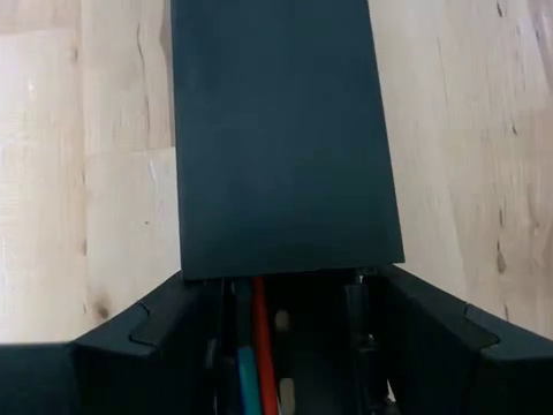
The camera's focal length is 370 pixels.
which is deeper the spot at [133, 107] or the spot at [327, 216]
the spot at [133, 107]
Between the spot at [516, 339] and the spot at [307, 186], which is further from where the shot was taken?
the spot at [307, 186]
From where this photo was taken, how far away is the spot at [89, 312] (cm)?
12.5 centimetres
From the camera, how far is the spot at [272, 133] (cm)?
9.1 centimetres
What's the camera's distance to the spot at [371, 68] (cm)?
9.6 centimetres
